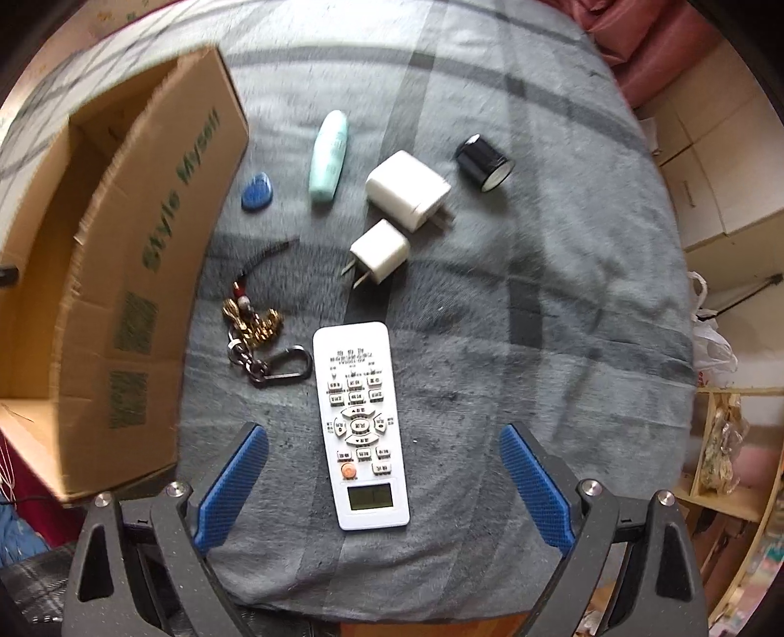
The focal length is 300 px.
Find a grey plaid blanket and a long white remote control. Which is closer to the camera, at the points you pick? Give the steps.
Grey plaid blanket: pixel (545, 312), depth ≈ 20.3 cm
Long white remote control: pixel (352, 359), depth ≈ 18.0 cm
Depths: 18.0 < 20.3
Closer to the camera: long white remote control
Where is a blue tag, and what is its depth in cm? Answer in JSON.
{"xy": [257, 195], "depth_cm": 20.2}
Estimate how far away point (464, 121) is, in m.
0.225
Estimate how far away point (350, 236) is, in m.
0.204
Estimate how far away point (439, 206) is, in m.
0.206
